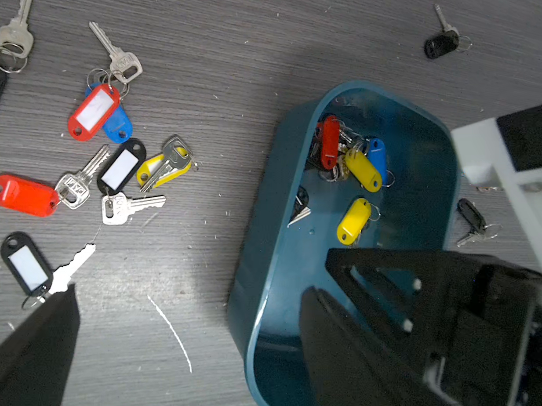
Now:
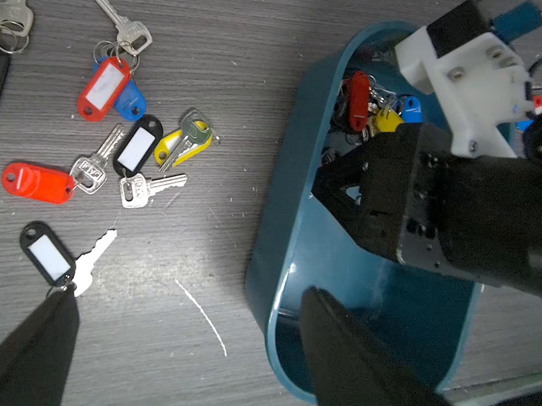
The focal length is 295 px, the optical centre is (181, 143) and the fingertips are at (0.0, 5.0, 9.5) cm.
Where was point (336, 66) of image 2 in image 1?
[313, 111]
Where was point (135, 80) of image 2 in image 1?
[123, 105]
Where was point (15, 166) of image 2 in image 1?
[2, 178]
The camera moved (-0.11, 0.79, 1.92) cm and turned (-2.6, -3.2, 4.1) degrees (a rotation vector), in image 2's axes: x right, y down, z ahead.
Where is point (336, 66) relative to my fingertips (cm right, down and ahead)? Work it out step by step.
In image 1: (313, 111)
Lens distortion: small, but non-square pixels can throw off triangulation
Depth by eye ≈ 18.9 cm
Right of the camera ≈ 9.9 cm
Down from the camera ≈ -4.6 cm
From the fingertips = (right, down, depth) - fingertips = (9.9, -4.6, 18.9) - (0.0, 5.0, 9.5) = (9.9, -9.6, 9.4) cm
Between the fingers? no
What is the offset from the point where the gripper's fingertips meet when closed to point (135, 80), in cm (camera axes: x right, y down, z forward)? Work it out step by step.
In image 1: (123, 105)
Lens distortion: small
Corrected for the turn = (123, 105) rotated by (2.6, 3.2, -4.1) degrees = (137, 95)
Parallax in y = 95 - 80 = 15 px
Pixels from centre = 95 - 143 = -48 px
Depth = (focal length × move down - pixels from centre × move ahead) / parallax = (295 × 0.79 - (-48) × 1.92) / 15 = (233.05 - (-92.16)) / 15 = 325.21 / 15 = 21.7 cm
Right of the camera ≈ -3.4 cm
Down from the camera ≈ -4.3 cm
From the fingertips = (right, down, depth) - fingertips = (-3.4, -4.3, 21.7) - (0.0, 5.0, 9.5) = (-3.4, -9.3, 12.2) cm
Between the fingers? no
